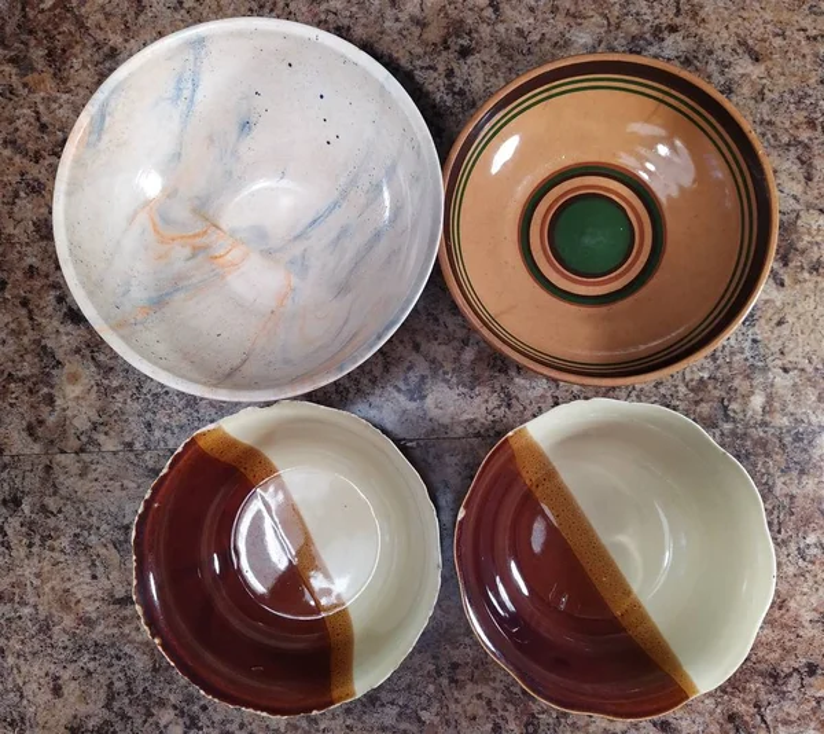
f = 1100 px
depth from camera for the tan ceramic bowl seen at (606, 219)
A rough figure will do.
22 inches

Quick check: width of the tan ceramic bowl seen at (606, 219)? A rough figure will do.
6 inches

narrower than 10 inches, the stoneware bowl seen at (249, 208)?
yes

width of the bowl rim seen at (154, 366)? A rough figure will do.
7 inches

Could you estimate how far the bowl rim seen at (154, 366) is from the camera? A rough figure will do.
20 inches

